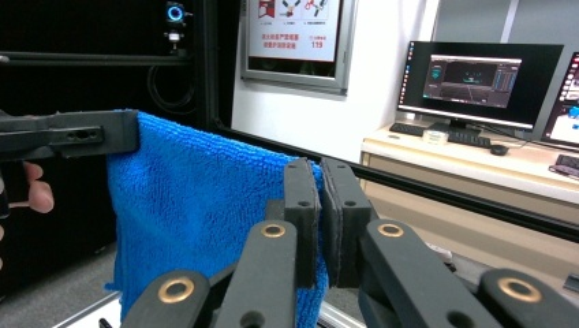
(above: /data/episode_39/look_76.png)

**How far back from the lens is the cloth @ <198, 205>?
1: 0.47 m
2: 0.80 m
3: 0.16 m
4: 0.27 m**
3

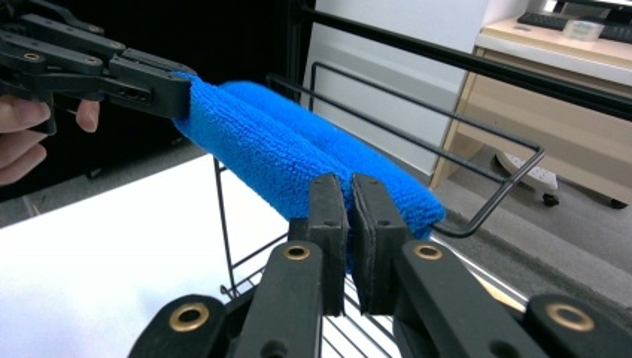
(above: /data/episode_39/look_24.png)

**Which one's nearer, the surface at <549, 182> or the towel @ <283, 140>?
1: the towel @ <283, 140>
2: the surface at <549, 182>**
1

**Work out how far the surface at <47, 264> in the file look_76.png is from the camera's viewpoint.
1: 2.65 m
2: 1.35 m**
2

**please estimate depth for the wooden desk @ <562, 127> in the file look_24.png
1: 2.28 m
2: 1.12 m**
2

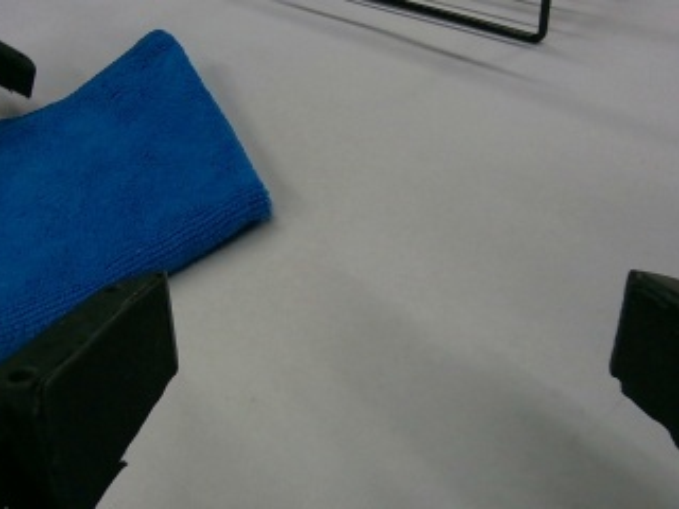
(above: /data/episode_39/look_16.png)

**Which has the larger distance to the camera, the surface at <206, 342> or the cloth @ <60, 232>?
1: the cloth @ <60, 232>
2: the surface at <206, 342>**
1

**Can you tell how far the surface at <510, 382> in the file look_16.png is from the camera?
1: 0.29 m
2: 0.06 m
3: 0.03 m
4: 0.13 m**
4

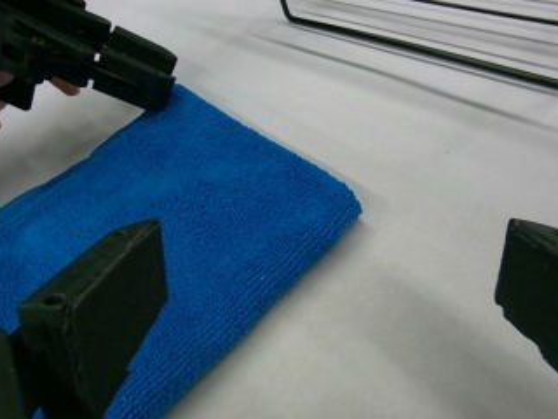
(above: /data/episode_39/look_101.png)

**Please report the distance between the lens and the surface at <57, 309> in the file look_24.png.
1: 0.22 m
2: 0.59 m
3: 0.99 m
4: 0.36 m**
4

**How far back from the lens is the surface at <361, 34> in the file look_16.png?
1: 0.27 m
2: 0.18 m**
1

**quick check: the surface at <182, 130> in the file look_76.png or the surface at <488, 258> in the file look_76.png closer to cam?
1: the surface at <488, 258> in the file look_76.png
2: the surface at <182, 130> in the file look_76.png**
2

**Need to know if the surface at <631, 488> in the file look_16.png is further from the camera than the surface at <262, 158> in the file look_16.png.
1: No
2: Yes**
1

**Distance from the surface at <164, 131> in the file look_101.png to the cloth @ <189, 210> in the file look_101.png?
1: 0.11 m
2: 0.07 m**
2

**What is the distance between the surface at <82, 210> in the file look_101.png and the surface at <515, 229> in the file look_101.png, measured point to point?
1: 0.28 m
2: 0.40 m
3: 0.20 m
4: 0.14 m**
3

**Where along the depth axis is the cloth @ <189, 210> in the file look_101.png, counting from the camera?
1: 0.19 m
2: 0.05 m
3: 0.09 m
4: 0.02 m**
1

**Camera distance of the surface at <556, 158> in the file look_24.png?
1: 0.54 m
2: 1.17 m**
2

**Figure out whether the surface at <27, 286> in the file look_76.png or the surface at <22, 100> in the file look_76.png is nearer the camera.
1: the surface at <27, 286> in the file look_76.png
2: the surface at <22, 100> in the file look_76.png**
2

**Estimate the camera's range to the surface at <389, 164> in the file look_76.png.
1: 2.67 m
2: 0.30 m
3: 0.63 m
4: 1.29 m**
4

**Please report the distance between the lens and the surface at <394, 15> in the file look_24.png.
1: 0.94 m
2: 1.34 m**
2

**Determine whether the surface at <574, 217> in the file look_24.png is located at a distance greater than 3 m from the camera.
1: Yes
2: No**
2

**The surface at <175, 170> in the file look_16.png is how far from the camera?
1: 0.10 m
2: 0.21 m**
2

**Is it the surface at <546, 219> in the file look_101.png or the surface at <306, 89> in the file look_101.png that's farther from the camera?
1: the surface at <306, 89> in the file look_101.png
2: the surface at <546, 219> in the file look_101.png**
1

